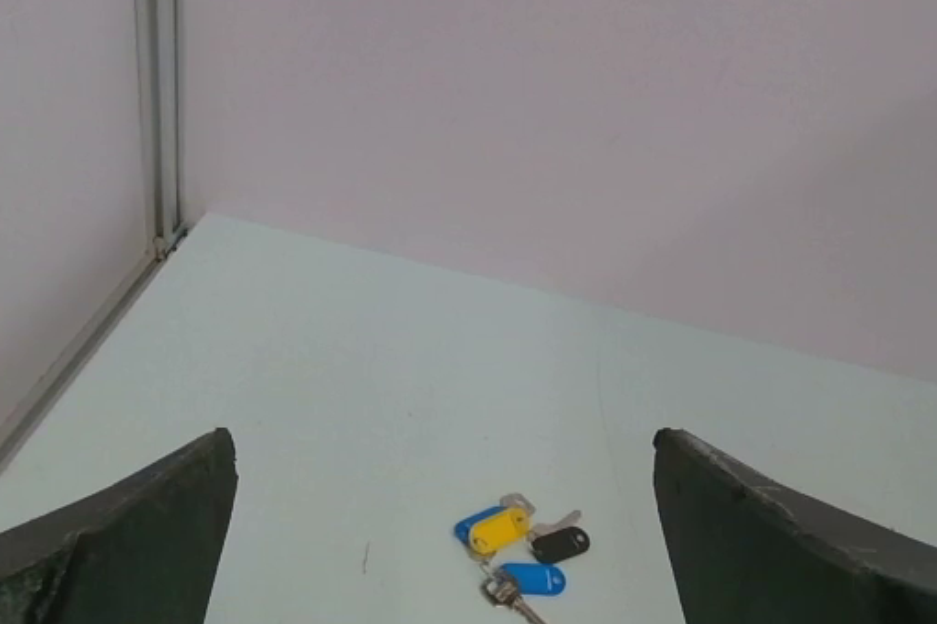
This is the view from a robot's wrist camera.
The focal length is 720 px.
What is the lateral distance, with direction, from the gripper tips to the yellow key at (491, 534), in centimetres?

right: 3.1

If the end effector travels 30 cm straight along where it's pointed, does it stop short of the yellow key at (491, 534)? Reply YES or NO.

NO

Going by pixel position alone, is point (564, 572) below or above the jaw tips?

below

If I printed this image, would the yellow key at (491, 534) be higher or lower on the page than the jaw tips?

lower

